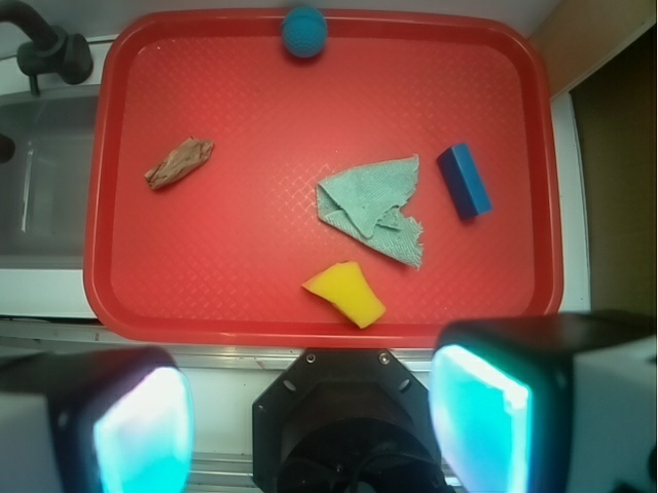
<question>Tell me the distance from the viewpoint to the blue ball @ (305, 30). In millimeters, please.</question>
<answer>Around 276 millimeters</answer>
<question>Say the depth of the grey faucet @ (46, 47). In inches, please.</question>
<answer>Around 10.6 inches</answer>
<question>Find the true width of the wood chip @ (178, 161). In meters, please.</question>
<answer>Around 0.022 meters</answer>
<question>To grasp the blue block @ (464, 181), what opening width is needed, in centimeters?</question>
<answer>Around 2.8 centimeters</answer>
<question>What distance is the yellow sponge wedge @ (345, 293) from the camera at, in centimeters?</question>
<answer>Around 25.7 centimeters</answer>
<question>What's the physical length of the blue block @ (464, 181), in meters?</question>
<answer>Around 0.060 meters</answer>
